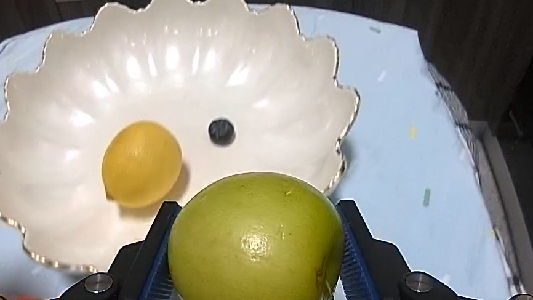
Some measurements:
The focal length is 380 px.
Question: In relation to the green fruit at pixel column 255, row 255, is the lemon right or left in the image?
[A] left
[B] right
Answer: [A]

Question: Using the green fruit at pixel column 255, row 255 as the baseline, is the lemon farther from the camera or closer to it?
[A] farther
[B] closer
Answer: [A]

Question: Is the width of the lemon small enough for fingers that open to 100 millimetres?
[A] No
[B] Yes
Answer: [B]

